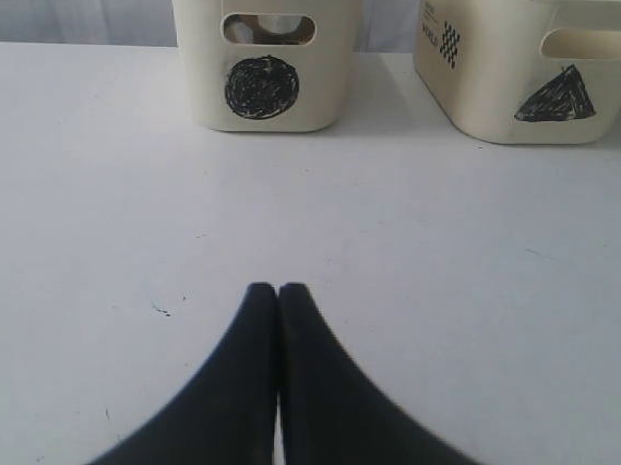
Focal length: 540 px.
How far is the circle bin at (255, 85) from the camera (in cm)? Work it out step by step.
Real size ≈ 15.5 cm
Opposite edges: (177, 36), (355, 36)
Size in pixels = 355 - 177 = 178 px
Depth = focal length * real size / size in pixels = 540 * 15.5 / 178 = 47.0 cm
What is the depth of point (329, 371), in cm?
8.1
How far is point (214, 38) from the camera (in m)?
0.451
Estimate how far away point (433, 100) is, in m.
0.588
